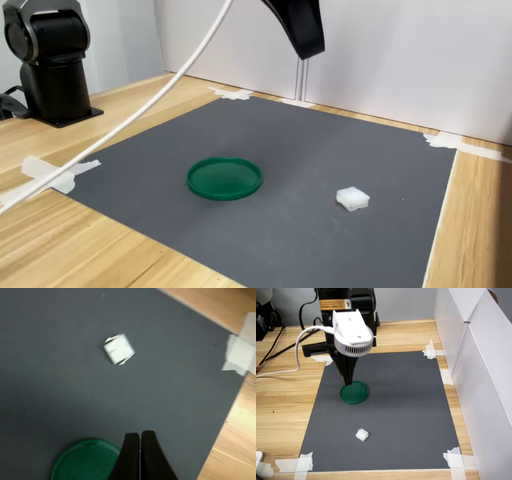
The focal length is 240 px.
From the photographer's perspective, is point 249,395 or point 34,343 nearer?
point 34,343

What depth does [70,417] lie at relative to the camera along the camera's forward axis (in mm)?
257

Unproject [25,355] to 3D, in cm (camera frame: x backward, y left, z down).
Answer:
(-24.4, 10.3, -2.9)

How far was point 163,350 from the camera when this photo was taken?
0.906ft

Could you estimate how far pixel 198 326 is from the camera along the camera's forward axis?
0.935 feet

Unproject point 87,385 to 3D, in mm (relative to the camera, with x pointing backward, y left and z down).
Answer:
(-259, 44, 1)

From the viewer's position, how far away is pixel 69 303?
25.1 cm

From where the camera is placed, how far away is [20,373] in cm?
24.3

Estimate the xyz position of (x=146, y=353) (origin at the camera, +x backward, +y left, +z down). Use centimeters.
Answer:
(-27.2, -2.0, -3.5)

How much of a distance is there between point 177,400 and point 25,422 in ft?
0.55

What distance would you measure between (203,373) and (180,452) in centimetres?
9.8

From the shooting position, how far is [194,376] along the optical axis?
0.940 feet

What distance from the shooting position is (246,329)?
30.0 cm

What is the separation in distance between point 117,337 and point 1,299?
0.12 m

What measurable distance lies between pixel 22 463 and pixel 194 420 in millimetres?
194

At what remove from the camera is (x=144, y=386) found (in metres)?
0.27

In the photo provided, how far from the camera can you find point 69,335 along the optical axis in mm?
252

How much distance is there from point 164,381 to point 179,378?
0.02 m

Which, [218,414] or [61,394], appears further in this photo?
[218,414]

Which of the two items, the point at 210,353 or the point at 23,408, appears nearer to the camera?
the point at 23,408

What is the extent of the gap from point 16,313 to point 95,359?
3.49 inches
